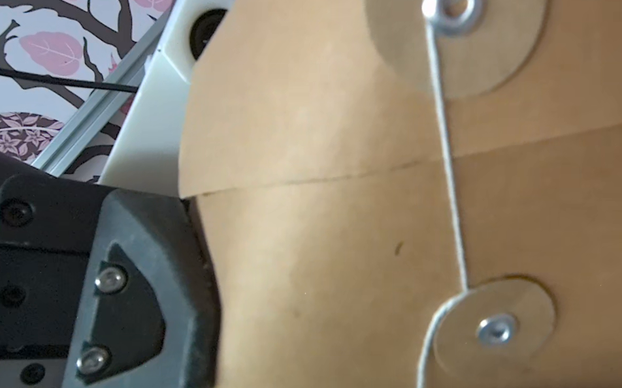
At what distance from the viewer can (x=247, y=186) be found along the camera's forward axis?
0.089 m

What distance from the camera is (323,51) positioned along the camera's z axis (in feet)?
0.233

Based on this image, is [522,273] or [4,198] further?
[4,198]

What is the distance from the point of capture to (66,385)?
133 mm

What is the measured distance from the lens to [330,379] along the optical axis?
88mm

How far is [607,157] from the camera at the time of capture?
5.6 cm

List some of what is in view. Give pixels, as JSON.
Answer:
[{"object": "string", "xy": [454, 200]}]

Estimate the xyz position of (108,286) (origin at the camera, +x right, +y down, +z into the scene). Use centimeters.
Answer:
(-4.7, 2.1, 12.5)

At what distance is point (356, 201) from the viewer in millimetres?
74

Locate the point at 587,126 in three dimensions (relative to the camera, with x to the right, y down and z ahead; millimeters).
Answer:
(39, -9, 55)

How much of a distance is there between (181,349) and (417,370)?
0.050m

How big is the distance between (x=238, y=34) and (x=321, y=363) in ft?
0.197

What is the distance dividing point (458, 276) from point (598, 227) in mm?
24

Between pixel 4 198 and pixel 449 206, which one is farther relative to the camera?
pixel 4 198

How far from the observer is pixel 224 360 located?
101 millimetres

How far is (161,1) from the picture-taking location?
62.6 centimetres

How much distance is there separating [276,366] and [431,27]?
2.65 inches

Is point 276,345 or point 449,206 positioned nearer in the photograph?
point 449,206
